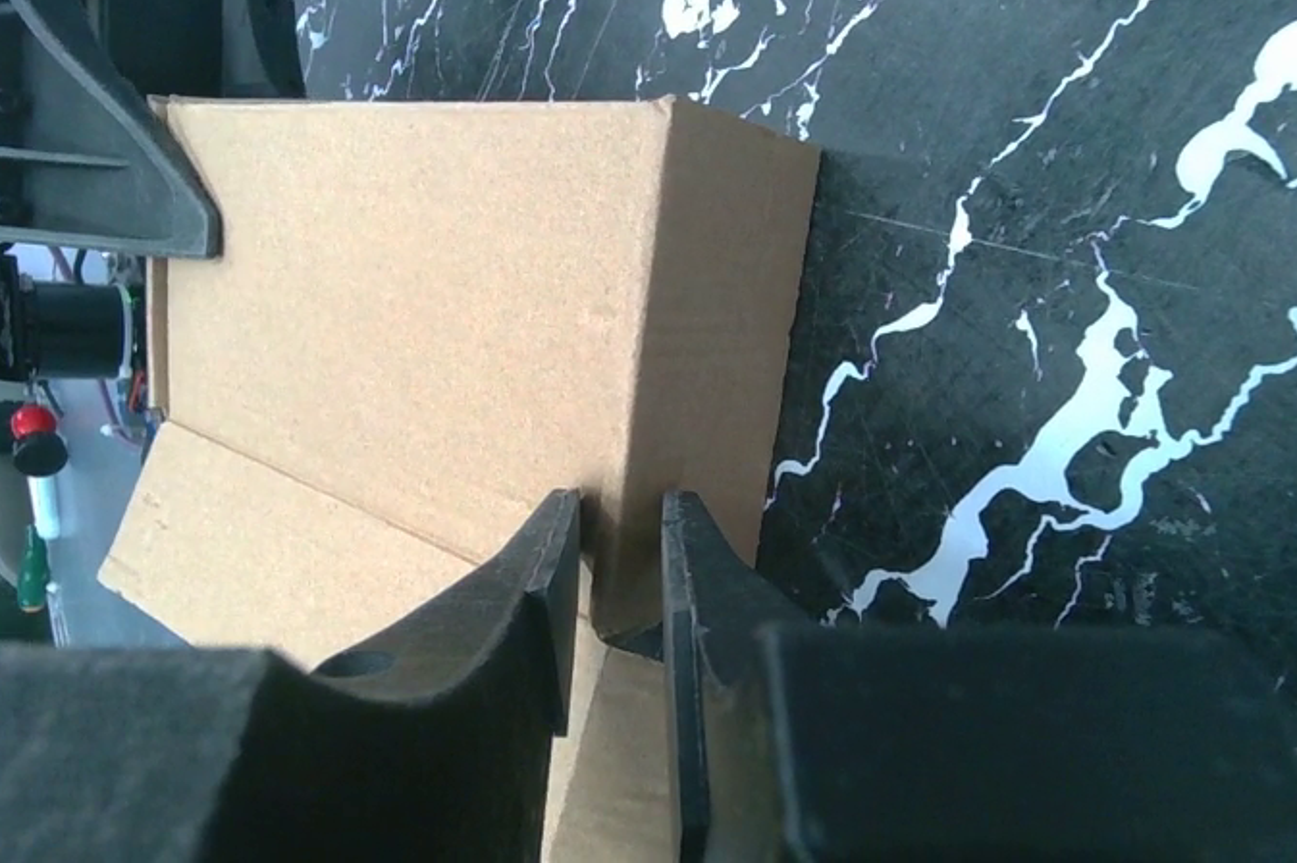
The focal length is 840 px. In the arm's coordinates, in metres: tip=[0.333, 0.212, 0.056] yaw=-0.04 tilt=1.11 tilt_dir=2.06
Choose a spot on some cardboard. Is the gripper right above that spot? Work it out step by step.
Cardboard: at (480, 324)
Going straight down, the gripper lands at: (622, 507)
Offset right in the picture ≈ -0.027 m
Offset up in the picture ≈ 0.034 m
Picture right, in the arm's axes = (cos(yaw), sin(yaw)) = (cos(-0.04), sin(-0.04)) = (0.999, -0.040)
Picture up, in the arm's axes = (-sin(yaw), cos(yaw)) = (0.040, 0.999)
Move = offset right × picture right + offset up × picture up = -0.027 × (0.999, -0.040) + 0.034 × (0.040, 0.999) = (-0.026, 0.035) m
Goal = tip + move = (0.333, 0.212) + (-0.026, 0.035) = (0.307, 0.247) m
Length of the move = √((-0.026)² + 0.035²) = 0.044 m
Lined up (within 0.02 m)? 0.044 ≥ 0.02, so no
